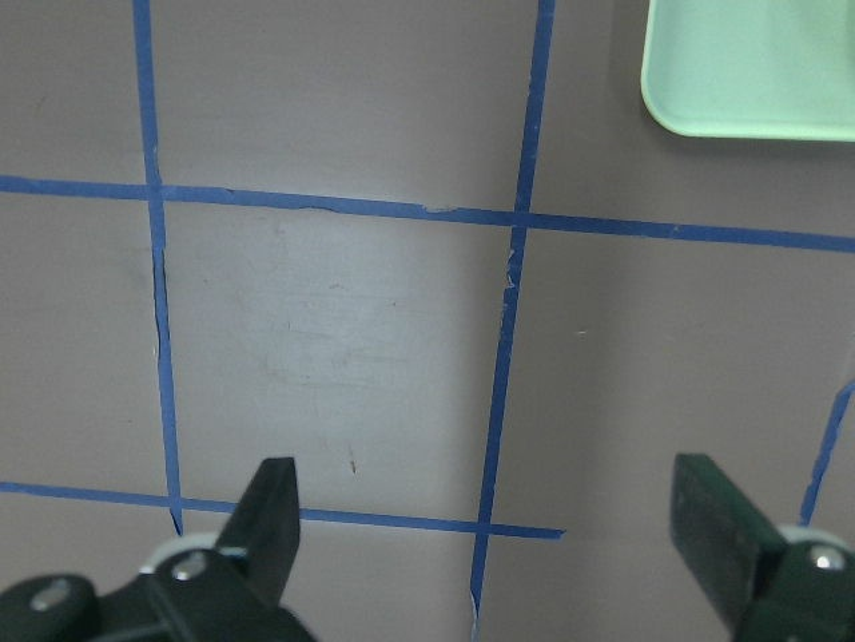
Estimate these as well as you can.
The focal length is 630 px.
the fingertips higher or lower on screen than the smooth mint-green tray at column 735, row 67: lower
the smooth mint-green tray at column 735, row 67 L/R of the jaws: right
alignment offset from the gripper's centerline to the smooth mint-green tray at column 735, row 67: 160 mm to the right / 141 mm up
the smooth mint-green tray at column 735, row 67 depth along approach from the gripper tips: 250 mm
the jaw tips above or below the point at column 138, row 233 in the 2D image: below
